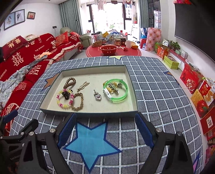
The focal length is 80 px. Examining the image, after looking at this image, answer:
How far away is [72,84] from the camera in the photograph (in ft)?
0.950

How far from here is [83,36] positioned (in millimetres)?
1988

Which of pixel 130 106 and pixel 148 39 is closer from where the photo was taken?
pixel 130 106

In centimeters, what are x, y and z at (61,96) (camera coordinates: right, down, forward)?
(-15.6, 1.7, 26.9)

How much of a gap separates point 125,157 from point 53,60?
139.9cm

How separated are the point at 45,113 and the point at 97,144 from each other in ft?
0.672

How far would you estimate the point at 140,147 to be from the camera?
141mm

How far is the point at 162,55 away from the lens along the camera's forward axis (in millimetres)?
1607

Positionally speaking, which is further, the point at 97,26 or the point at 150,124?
the point at 97,26

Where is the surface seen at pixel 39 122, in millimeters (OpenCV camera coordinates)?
(-221, 103, 199)

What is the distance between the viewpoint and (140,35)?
97.37 inches

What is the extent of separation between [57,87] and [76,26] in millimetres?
3336

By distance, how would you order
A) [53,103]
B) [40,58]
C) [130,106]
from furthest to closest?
[40,58], [53,103], [130,106]

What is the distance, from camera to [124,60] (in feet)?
1.378

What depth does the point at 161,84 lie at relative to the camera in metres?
0.270

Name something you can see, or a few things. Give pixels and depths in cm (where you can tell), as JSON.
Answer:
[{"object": "silver heart pendant", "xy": [97, 95], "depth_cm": 25.1}, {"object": "brown coil tie", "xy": [70, 82]}, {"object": "green bangle", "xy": [115, 90]}, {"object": "brown braided band", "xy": [78, 102]}, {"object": "pink-yellow bead bracelet", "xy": [64, 99]}, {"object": "shallow box tray", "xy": [88, 113], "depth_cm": 18.1}]

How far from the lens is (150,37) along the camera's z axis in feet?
5.675

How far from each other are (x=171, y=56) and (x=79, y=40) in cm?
249.5
